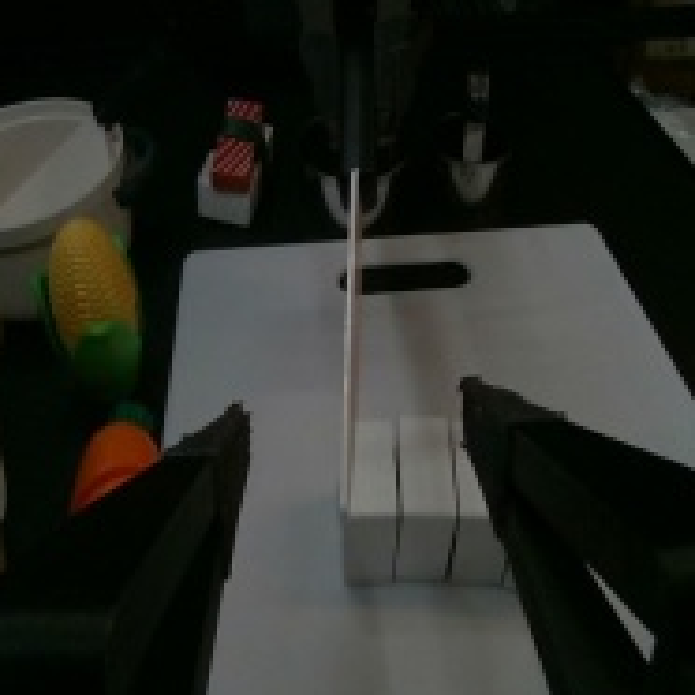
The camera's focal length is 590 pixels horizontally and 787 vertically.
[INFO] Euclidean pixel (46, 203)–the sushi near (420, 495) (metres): 0.26
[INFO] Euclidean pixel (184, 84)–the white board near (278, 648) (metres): 0.41
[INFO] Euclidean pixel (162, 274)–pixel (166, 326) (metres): 0.04
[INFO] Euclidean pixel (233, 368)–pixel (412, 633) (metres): 0.14
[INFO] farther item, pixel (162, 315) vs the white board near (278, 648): pixel (162, 315)
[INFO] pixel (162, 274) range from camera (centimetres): 36
